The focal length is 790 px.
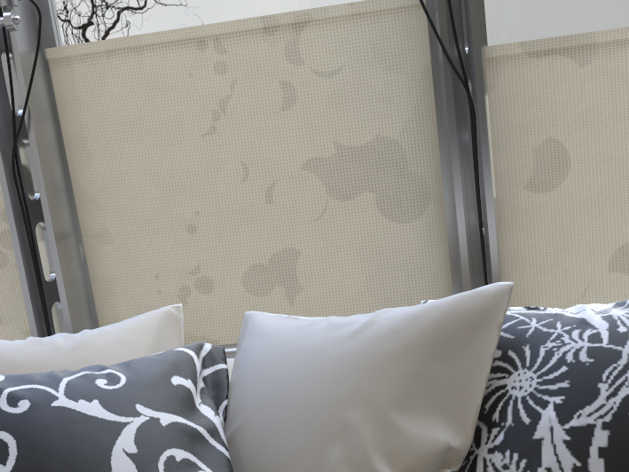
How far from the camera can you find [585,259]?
2680 mm

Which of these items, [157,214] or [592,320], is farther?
[157,214]

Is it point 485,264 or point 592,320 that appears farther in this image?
point 485,264

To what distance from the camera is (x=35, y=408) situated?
111cm

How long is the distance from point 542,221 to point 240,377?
5.23ft

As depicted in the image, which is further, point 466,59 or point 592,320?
point 466,59

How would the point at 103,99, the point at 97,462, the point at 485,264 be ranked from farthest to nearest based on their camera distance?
the point at 103,99, the point at 485,264, the point at 97,462

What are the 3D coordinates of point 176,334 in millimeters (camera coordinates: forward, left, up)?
(1675, 295, -210)

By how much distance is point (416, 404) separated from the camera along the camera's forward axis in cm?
118

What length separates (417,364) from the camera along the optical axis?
1212 millimetres

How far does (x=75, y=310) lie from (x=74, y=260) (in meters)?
0.18

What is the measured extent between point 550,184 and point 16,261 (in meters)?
1.80

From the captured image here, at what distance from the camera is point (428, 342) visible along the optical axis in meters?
1.23

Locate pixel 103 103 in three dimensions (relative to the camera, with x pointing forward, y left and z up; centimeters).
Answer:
(271, 73, 46)

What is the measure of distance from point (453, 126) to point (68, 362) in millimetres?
1475

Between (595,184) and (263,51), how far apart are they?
1.18 m

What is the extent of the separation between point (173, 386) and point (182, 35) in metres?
1.66

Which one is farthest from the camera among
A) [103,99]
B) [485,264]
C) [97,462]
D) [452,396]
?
[103,99]

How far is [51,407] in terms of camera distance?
3.67ft

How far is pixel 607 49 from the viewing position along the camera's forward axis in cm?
254

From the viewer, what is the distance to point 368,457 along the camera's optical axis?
113cm

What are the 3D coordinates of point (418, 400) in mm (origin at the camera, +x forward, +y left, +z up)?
(1186, -156, -248)

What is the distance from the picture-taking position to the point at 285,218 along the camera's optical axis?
2739 mm
